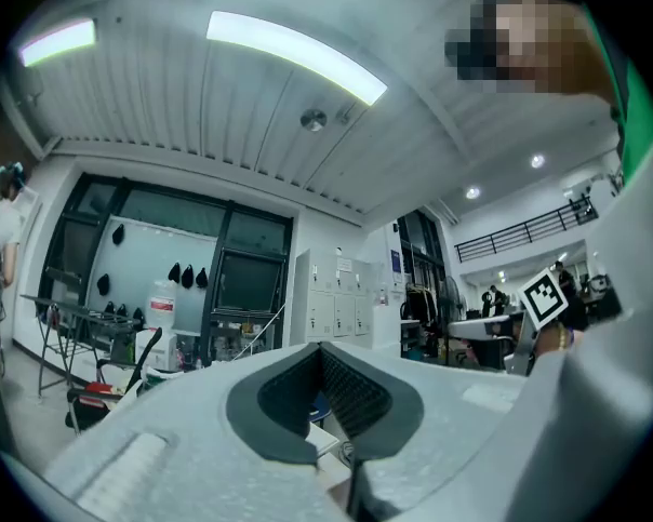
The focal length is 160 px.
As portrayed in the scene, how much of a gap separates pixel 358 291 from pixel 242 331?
1.572m

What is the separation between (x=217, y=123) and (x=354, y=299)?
8.160 ft

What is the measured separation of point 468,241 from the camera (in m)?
5.748

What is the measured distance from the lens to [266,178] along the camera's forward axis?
2.024 meters

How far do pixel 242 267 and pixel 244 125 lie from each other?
5.647 ft

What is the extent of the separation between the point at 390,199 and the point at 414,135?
113.4 centimetres

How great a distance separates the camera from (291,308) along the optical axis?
191.0 cm

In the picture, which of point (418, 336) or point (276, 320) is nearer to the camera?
point (276, 320)

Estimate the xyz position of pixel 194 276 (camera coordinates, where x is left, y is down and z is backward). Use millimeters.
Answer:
(1609, 183, -1651)

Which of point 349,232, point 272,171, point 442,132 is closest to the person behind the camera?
point 442,132

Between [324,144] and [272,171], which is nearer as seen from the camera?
[324,144]

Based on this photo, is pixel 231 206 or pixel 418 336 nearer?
pixel 231 206

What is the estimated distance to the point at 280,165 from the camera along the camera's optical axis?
1.896 m

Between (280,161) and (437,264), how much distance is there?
5.770 meters

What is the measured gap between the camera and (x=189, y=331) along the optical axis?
1.490m

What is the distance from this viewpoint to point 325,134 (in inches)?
58.61

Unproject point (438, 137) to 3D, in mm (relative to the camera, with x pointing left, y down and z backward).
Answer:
(-1238, -1355, -1349)

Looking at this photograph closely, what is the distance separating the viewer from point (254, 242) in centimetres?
226.4

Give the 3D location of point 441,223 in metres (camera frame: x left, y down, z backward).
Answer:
(-4.783, -1.575, -5.941)

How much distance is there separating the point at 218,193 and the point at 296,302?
1.792 m

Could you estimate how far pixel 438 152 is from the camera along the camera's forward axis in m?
1.532

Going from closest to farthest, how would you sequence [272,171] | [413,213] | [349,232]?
[272,171] → [349,232] → [413,213]

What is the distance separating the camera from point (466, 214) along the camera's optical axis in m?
5.897
